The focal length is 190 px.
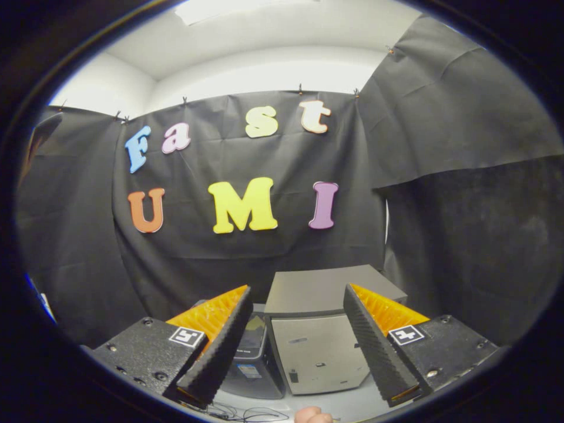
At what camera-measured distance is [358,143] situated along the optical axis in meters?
0.96

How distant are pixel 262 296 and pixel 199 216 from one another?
640 millimetres

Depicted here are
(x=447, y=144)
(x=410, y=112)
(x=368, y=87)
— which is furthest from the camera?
(x=368, y=87)

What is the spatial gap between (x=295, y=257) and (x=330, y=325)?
64.3cm

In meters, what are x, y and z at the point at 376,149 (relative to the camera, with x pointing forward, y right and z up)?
(0.854, 0.487, 0.378)

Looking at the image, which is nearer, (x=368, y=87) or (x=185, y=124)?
(x=368, y=87)

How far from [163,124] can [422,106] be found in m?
1.50

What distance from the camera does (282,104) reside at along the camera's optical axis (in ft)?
3.17

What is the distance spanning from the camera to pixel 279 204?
989 millimetres

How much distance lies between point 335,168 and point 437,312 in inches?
37.79

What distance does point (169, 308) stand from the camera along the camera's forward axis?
1015 mm

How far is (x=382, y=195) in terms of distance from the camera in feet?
3.04

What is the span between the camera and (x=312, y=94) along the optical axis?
3.159ft

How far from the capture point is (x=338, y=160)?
0.97m

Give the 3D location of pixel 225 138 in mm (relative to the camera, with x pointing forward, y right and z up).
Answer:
(980, -334, 480)

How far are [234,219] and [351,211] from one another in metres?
0.63

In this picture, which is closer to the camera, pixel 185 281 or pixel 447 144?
pixel 447 144

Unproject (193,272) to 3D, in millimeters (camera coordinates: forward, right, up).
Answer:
(1009, -548, -418)

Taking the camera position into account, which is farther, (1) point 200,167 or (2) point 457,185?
(1) point 200,167

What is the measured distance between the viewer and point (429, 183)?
21.07 inches

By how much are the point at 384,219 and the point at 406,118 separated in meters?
0.61

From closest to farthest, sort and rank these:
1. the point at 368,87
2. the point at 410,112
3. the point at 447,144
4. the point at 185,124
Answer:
the point at 447,144 → the point at 410,112 → the point at 368,87 → the point at 185,124

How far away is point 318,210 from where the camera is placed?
987mm
